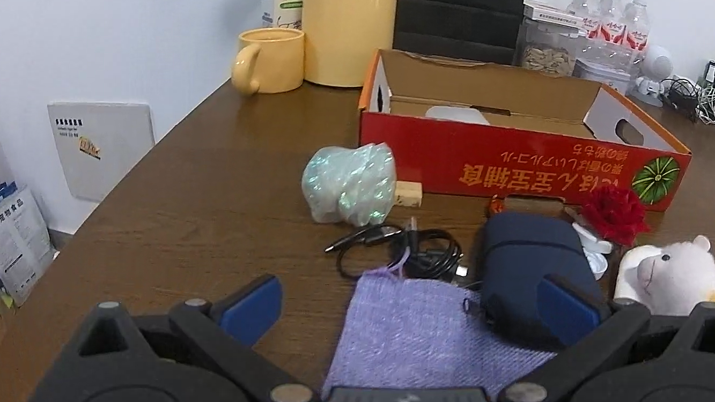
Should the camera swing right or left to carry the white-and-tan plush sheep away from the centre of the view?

Left.

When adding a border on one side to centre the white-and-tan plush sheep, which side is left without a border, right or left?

Left.

